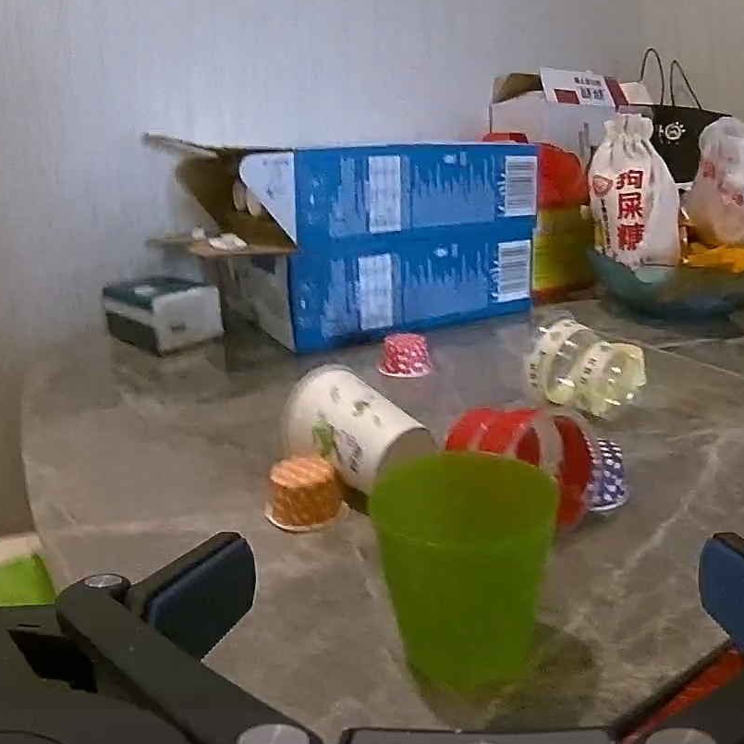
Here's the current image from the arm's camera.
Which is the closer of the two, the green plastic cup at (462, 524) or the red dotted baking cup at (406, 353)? the green plastic cup
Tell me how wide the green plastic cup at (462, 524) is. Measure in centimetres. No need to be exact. 6 centimetres
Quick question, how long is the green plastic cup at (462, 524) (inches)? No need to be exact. 4 inches
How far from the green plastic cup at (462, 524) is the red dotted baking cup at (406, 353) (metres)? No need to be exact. 0.35 metres
